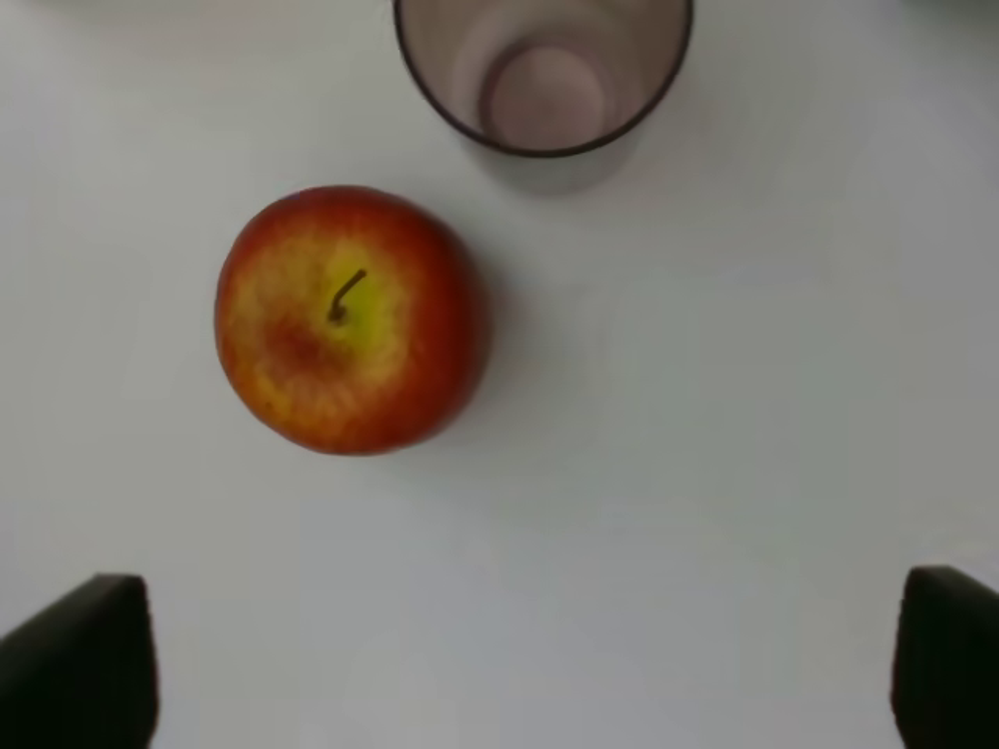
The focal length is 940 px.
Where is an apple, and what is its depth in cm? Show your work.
Location: (351, 311)
Edges: (214, 320), (487, 320)
Span in pixels = 487 − 214 = 273 px
True span ≈ 7.7 cm
Depth = focal length × true span ÷ span in pixels = 940 × 7.7 ÷ 273 = 26.5 cm
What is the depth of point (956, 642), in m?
0.107
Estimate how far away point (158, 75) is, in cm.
32.6
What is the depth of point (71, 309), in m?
0.330
